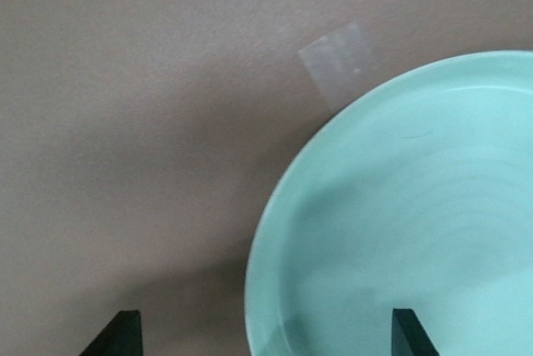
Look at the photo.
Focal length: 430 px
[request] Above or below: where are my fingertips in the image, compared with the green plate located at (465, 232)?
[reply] below
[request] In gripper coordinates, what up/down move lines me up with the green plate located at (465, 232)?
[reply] 3.3 centimetres up
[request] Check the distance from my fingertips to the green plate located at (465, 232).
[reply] around 8.5 centimetres
